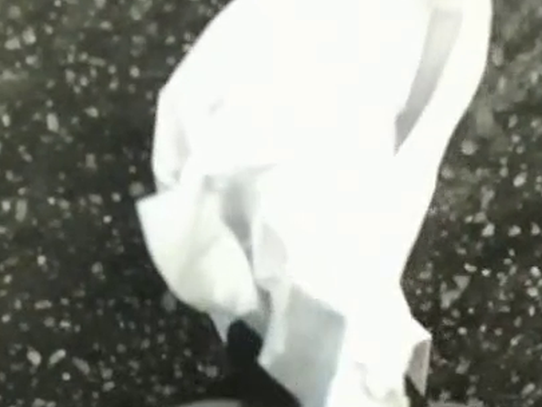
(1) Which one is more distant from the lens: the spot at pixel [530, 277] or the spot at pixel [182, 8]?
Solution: the spot at pixel [530, 277]
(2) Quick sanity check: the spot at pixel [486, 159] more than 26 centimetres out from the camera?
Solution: no
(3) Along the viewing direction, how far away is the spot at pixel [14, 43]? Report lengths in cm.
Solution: 15.9 centimetres
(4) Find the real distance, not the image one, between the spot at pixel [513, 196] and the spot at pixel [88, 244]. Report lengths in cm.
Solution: 7.8 centimetres
